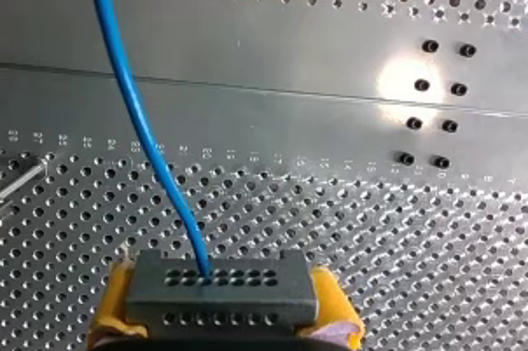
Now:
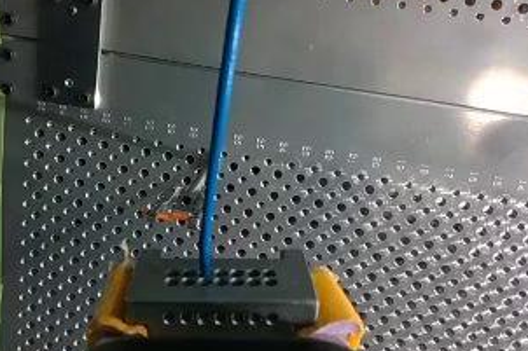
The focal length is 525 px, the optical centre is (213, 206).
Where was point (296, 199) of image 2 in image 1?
[134, 198]
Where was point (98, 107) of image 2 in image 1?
out of view
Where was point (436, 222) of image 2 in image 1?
[274, 208]
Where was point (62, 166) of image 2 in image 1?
out of view
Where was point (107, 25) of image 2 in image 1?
out of view
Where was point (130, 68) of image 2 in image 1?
out of view
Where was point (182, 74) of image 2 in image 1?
out of view
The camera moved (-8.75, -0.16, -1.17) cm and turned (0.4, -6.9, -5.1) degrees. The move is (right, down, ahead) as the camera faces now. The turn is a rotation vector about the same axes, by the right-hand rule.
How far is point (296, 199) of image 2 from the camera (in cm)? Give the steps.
In image 1: (134, 198)
Lens distortion: small
Without the rotation = (134, 198) rotated by (-0.4, 6.9, 5.1) degrees = (199, 198)
Shift in x = 199 − 296 = -97 px
Pixels from centre = 199 − 213 = -14 px
Depth = (focal length × move right − pixels from centre × move ahead) / shift = (525 × (-8.75) − (-14) × (-1.17)) / (-97) = (-4593.75 − 16.38) / (-97) = -4610.13 / (-97) = 47.5 cm
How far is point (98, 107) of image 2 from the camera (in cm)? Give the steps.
In image 1: out of view, so can't triangulate
Estimated depth ≈ 46.7 cm
